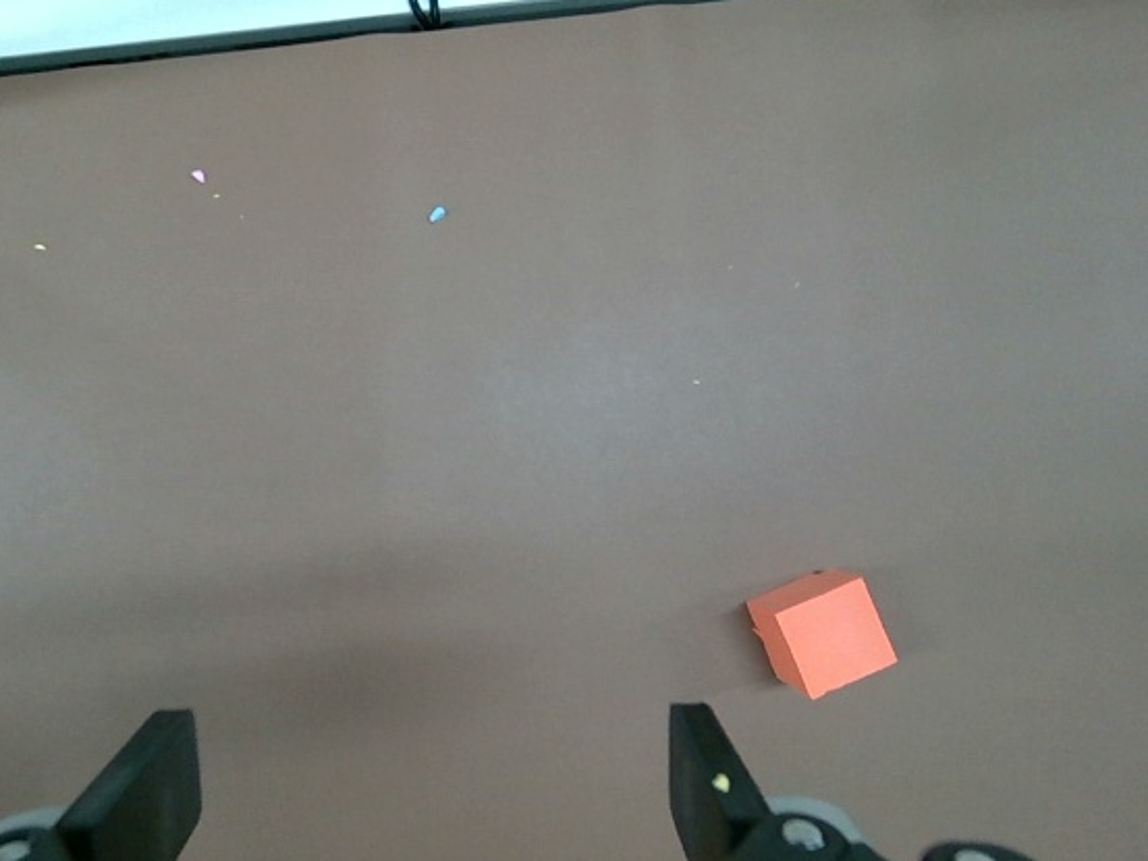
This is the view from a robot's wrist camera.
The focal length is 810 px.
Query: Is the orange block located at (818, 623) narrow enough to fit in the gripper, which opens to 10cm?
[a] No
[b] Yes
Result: [b] Yes
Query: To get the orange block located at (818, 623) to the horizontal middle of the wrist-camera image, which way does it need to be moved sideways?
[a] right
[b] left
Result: [b] left
